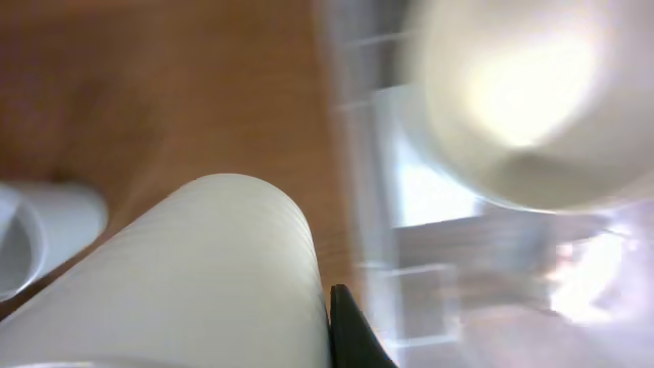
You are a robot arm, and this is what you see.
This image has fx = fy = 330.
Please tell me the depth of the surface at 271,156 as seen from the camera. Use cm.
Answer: 29.6 centimetres
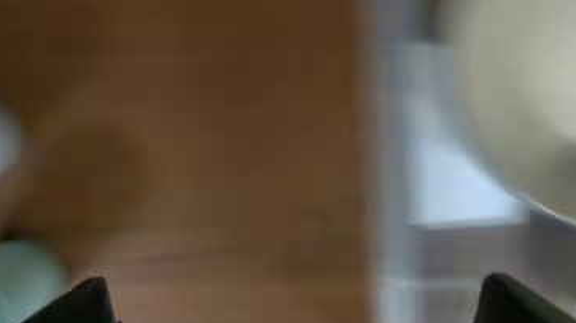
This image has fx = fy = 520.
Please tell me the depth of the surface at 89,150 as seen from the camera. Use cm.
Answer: 35.3 centimetres
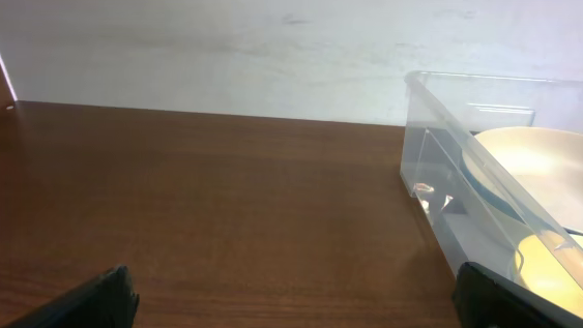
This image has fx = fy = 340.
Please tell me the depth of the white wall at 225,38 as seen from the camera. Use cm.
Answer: 56.6 centimetres
